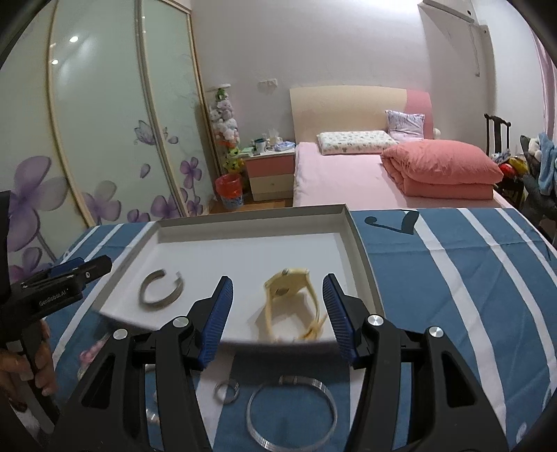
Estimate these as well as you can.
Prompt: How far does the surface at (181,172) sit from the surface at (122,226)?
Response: approx. 1277 mm

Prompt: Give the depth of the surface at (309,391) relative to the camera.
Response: approx. 134 mm

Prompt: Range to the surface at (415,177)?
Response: approx. 870 mm

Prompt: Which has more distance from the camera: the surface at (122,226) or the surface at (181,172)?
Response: the surface at (181,172)

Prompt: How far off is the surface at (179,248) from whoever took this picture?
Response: approx. 325 mm

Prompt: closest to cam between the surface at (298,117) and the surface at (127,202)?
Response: the surface at (127,202)

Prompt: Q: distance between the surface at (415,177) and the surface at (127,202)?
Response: approx. 1561 mm

